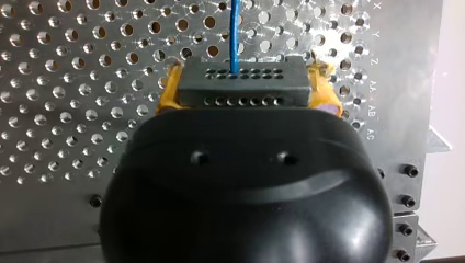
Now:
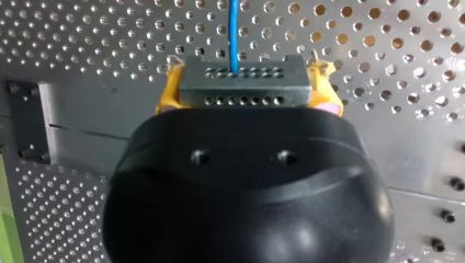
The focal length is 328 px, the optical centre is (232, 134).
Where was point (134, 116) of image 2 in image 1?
out of view
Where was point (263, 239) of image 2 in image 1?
moved
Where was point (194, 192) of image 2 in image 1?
on the gripper
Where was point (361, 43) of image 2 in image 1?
out of view
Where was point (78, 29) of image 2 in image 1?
out of view
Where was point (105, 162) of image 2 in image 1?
out of view
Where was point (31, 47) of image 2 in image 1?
out of view
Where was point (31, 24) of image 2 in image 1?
out of view
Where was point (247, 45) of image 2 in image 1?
out of view
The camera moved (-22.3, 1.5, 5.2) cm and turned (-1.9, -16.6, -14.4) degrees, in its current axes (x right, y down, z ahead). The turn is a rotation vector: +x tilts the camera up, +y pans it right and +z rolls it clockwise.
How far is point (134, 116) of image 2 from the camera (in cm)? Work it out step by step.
Same point in image 1: out of view, so can't triangulate
Depth ≈ 34.3 cm
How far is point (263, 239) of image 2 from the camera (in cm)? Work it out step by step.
Same point in image 1: it moved, so can't triangulate
Depth ≈ 6.7 cm
